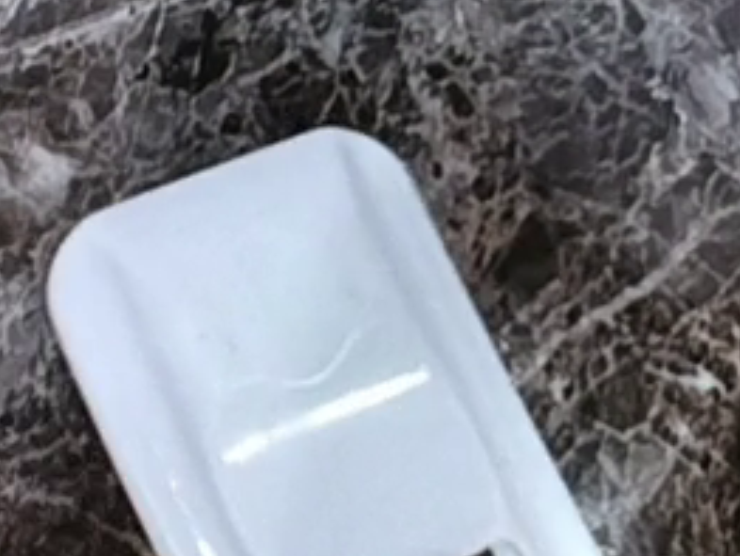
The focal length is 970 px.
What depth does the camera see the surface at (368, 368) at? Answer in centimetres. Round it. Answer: 11 centimetres
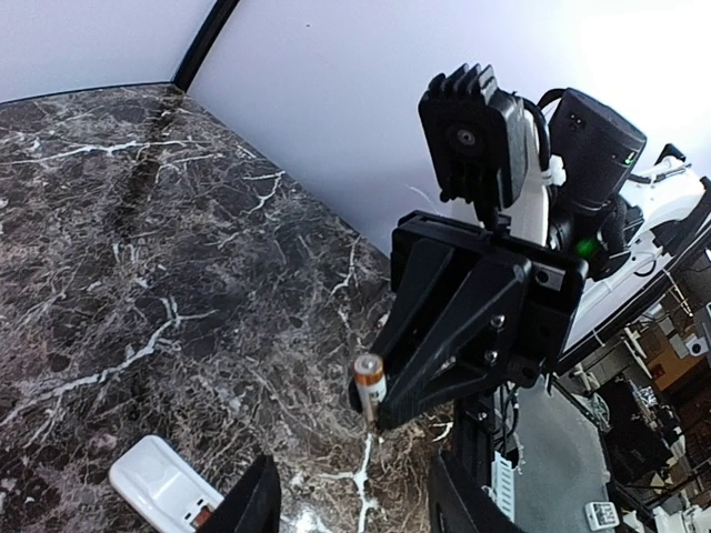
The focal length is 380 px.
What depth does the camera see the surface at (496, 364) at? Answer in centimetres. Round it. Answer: 17 centimetres
